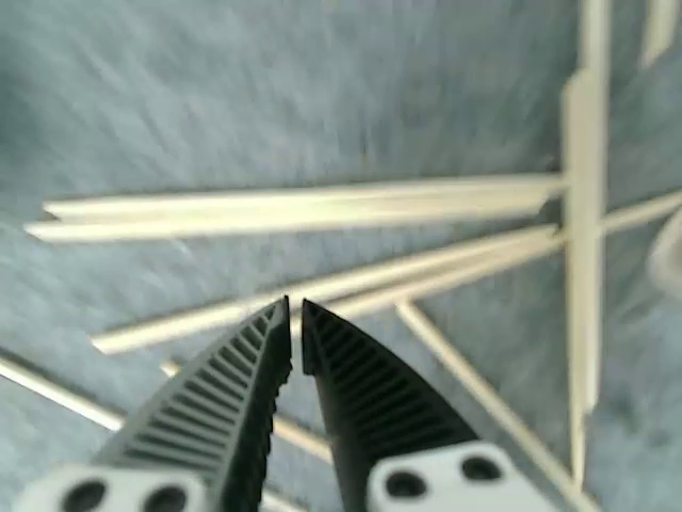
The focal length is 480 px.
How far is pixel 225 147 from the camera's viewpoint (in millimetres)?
176

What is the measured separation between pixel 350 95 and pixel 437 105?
31mm

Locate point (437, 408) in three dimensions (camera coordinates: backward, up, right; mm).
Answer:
(-91, -28, 19)

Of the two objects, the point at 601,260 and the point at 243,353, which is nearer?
the point at 243,353

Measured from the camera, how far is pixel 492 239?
0.191 metres

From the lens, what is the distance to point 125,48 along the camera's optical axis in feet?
0.526

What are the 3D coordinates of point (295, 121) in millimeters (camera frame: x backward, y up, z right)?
(-172, 49, -16)

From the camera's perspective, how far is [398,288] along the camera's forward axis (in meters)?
0.193

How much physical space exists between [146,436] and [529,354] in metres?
0.177

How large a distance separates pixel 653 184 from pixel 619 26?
0.062 metres

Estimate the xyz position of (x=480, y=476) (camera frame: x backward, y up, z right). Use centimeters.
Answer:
(-7.6, -3.4, 2.2)

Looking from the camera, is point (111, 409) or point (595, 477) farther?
point (595, 477)

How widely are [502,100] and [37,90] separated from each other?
16.2cm

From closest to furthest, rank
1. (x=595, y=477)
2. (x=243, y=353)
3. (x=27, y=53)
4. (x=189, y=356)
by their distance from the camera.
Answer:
(x=243, y=353) → (x=27, y=53) → (x=189, y=356) → (x=595, y=477)

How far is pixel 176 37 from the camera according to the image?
6.28 inches

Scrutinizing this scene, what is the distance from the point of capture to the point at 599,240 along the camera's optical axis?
196mm

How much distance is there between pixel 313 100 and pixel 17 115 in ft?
0.341

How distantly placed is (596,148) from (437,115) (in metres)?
0.060

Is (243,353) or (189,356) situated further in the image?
(189,356)

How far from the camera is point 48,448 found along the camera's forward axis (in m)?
0.226

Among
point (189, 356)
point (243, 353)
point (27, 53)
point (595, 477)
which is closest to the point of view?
point (243, 353)

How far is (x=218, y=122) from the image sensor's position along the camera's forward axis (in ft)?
0.563

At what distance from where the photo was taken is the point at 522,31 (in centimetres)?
16.2
